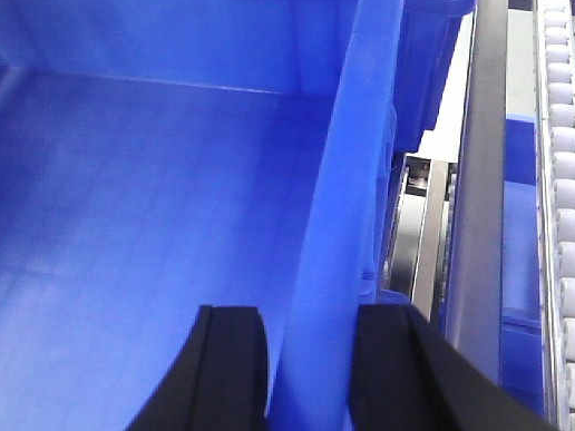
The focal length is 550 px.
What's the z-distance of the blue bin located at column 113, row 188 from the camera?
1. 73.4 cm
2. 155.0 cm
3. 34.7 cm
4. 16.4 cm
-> 3.
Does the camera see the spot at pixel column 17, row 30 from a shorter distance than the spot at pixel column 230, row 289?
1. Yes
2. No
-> 2.
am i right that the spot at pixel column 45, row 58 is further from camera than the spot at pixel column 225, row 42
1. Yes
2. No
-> 1.
